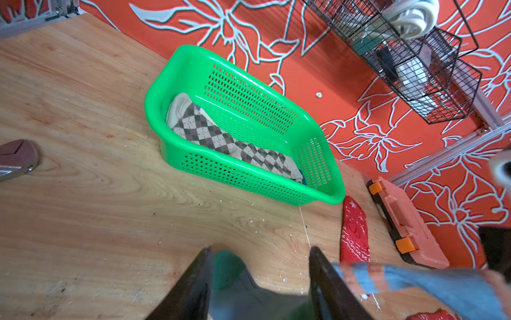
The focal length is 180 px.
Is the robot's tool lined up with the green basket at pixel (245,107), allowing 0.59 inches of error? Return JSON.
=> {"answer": false}
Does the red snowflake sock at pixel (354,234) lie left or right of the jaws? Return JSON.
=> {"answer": "right"}
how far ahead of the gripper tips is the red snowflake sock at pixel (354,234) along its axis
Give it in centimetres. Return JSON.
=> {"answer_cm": 25.1}
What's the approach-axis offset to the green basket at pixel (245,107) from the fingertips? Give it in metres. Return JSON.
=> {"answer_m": 0.389}
